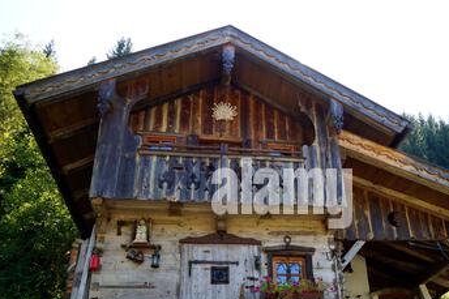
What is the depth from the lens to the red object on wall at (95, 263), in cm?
916.4
